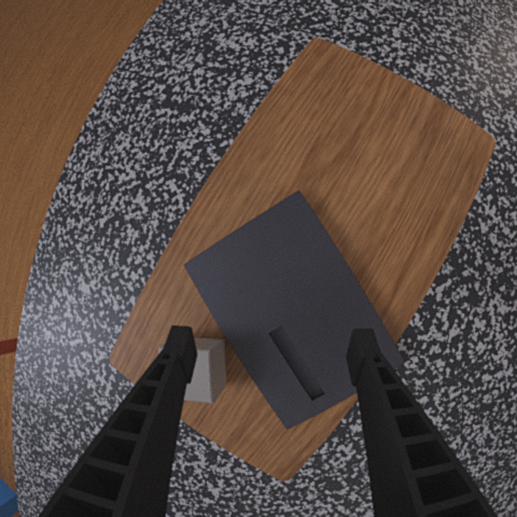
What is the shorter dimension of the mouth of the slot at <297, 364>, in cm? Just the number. 1.3
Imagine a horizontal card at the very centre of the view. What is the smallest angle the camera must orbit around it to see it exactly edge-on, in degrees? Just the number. 80
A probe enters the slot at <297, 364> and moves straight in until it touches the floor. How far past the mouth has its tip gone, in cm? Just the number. 0.7
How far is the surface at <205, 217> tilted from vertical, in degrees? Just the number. 90
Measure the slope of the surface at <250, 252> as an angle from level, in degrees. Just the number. 0
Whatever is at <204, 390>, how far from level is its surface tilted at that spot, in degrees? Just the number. 0
